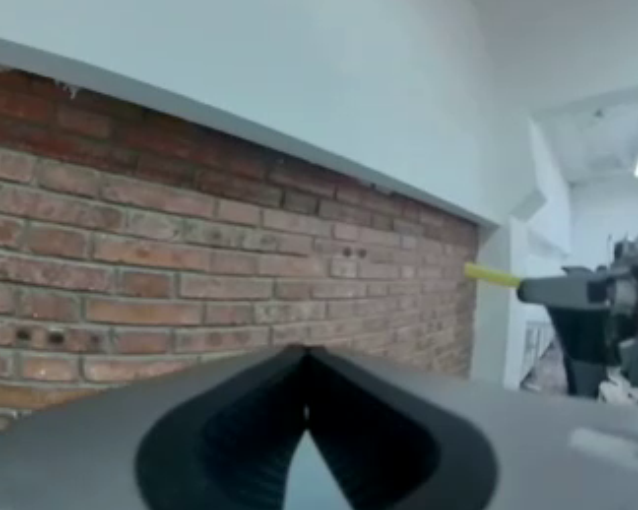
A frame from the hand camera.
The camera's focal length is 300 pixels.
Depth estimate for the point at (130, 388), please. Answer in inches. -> It's roughly 2.9 in from the lens.
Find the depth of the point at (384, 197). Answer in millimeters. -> I'd say 1012 mm.
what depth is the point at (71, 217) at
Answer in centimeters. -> It's 42.6 cm away.
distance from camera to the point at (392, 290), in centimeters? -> Roughly 105.5 cm from the viewpoint.
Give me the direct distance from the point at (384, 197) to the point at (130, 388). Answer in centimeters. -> The distance is about 100.7 cm.
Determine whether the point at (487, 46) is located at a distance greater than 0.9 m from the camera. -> yes
